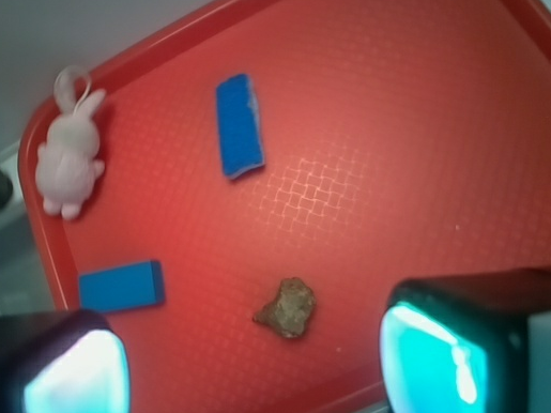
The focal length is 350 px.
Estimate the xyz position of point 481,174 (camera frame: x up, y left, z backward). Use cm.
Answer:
(2.0, -13.2, -22.5)

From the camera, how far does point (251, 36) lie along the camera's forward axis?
0.266m

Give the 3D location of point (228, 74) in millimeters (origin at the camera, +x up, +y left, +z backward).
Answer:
(100, 35, -264)

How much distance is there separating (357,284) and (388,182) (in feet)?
0.226

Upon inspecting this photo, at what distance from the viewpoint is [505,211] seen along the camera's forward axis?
21.9 cm

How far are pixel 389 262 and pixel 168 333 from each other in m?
0.155

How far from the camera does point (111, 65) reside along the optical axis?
10.58 inches

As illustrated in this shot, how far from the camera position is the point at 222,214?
0.246 meters

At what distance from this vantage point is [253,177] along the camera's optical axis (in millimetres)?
247

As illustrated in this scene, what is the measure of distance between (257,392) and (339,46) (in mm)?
244

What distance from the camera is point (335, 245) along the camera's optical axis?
231 mm

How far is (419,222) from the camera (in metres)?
0.225

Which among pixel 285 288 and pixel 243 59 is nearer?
pixel 285 288

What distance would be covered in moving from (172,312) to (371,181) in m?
0.162

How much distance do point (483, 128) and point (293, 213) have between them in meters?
0.136

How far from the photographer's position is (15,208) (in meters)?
0.288

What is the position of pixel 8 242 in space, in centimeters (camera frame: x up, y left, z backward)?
(-3.1, 23.4, -28.8)

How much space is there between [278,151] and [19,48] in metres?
0.204

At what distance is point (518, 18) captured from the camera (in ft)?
0.781
